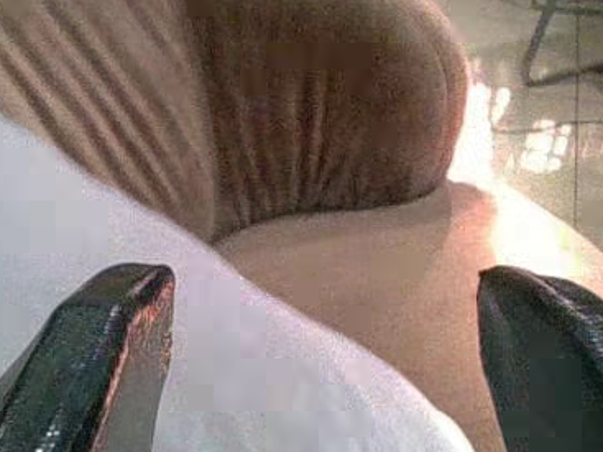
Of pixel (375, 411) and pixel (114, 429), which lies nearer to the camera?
Pixel (114, 429)
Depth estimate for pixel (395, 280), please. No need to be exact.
Approx. 642 mm
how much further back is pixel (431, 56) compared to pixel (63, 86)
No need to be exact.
Approx. 157 mm
